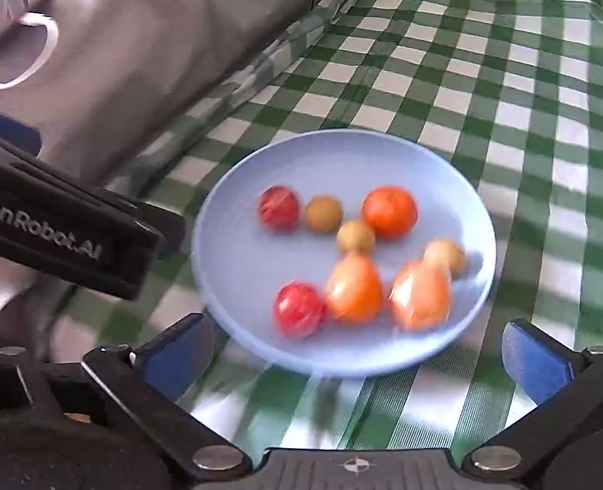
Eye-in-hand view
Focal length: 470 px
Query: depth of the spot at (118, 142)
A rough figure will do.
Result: 34 centimeters
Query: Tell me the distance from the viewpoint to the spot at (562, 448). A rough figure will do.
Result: 6 centimeters
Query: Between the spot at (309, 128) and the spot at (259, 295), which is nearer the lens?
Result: the spot at (259, 295)
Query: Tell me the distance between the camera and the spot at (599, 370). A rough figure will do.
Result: 8 centimeters
